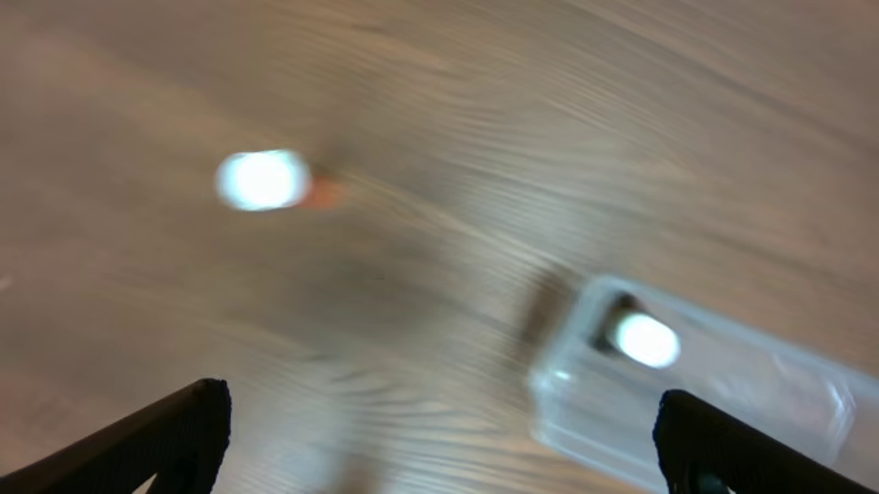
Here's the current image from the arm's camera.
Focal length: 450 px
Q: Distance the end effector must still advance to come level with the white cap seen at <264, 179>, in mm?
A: 180 mm
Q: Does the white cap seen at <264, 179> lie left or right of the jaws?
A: left
